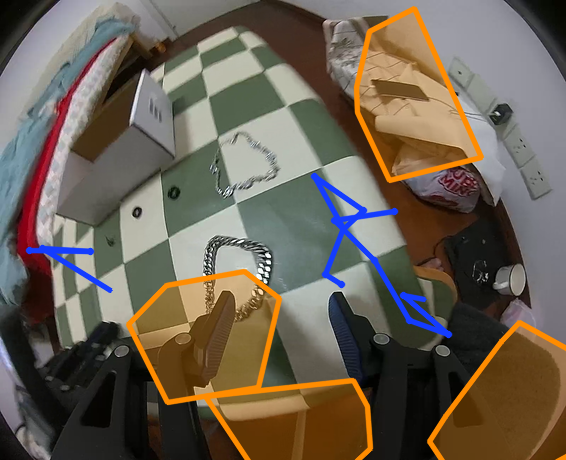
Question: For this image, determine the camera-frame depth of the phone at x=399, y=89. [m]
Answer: 0.407 m

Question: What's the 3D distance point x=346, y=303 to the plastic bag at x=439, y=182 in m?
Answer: 0.508 m

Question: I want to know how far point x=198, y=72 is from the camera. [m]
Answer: 0.236 m

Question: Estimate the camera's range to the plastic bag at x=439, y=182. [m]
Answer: 0.420 m

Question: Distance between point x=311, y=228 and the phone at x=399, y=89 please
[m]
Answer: 0.543 m

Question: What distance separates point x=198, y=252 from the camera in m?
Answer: 0.176 m

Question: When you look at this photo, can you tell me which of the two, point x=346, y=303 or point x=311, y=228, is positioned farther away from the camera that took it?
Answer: point x=311, y=228

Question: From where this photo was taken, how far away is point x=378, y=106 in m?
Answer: 0.449 m

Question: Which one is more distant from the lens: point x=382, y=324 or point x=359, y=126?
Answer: point x=359, y=126

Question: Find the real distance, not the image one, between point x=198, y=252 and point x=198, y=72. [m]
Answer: 0.273 m

